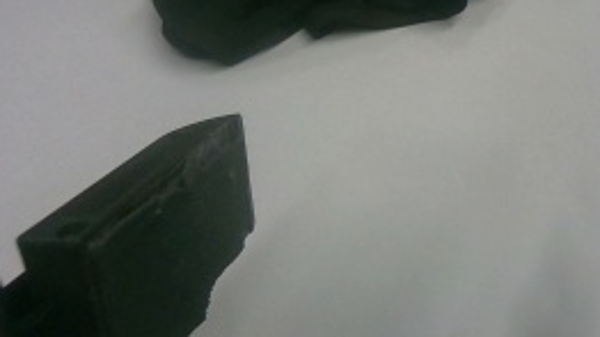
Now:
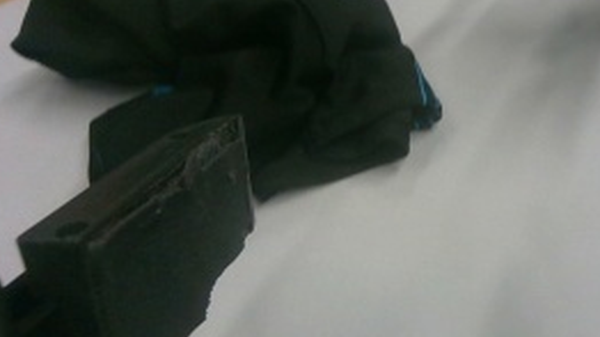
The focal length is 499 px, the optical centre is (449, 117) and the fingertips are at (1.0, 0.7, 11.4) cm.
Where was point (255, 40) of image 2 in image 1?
out of view
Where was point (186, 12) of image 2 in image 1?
out of view
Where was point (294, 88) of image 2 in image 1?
out of view
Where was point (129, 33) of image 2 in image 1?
out of view
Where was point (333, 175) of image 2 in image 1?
[388, 22]
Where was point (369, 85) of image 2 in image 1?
out of view
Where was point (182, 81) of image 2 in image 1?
out of view
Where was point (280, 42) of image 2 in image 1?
out of view
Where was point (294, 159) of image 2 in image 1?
[351, 2]
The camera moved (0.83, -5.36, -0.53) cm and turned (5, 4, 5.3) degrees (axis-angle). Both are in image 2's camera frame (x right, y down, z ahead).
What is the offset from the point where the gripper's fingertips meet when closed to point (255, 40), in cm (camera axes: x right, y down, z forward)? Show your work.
In image 1: out of view, so can't triangulate
Depth: about 25.4 cm
Right of the camera = (x - centre x) * depth / focal length = (255 - 449) * 25.4 / 499 = -9.9 cm
Down from the camera = (y - centre y) * depth / focal length = (40 - 117) * 25.4 / 499 = -3.9 cm
Offset = (right, down, depth) - fingertips = (-9.9, -3.9, 25.4) - (1.0, 0.7, 11.4) = (-10.9, -4.6, 14.0) cm
Between the fingers? no
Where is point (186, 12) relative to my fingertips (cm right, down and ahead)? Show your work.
In image 1: out of view, so can't triangulate
Depth: about 26.7 cm
Right of the camera: about -14.2 cm
Down from the camera: about -5.7 cm
Offset = (right, down, depth) - fingertips = (-14.2, -5.7, 26.7) - (1.0, 0.7, 11.4) = (-15.2, -6.4, 15.3) cm
Between the fingers? no
